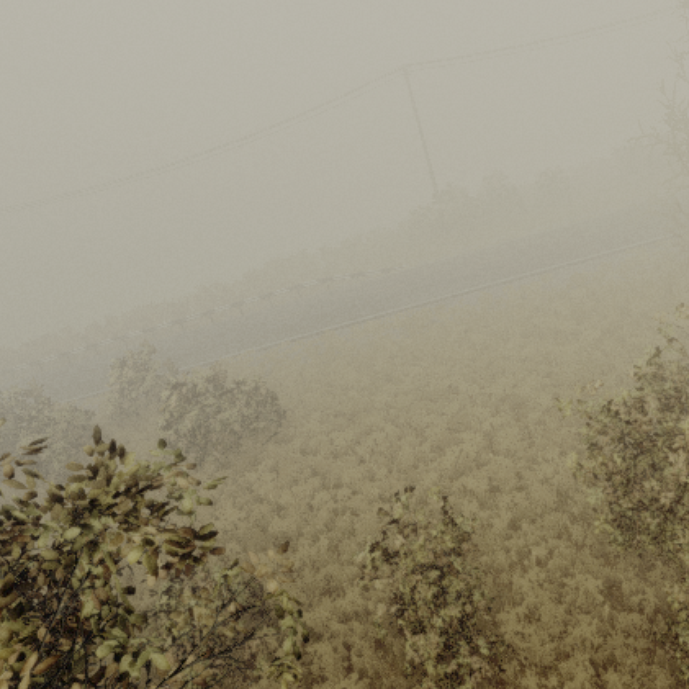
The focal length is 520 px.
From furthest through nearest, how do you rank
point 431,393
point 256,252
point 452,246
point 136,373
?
point 256,252, point 452,246, point 136,373, point 431,393

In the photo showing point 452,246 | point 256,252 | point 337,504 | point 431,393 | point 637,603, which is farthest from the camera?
point 256,252

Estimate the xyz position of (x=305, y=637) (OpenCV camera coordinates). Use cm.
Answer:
(-32, 259, 506)

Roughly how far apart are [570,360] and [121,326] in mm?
31636

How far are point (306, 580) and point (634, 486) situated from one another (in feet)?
22.1

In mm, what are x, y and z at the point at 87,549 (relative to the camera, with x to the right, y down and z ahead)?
(-1921, 1515, 4365)

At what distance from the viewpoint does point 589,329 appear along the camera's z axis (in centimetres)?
1665

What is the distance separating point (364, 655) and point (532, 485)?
5.07 meters

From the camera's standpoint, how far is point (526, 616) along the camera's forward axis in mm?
9435

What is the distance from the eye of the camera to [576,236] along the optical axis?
2690 cm

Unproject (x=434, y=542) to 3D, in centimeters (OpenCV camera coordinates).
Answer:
(129, 273, 758)

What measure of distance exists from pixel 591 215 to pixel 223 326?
23.6 meters

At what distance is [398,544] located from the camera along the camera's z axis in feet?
25.1

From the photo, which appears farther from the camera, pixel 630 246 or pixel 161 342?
pixel 161 342

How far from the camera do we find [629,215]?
27.5 metres

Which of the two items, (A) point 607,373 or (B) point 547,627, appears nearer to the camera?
(B) point 547,627

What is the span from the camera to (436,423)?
15.2m

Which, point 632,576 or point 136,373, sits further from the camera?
point 136,373

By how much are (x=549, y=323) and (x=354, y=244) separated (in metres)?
22.3

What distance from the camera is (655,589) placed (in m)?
8.94
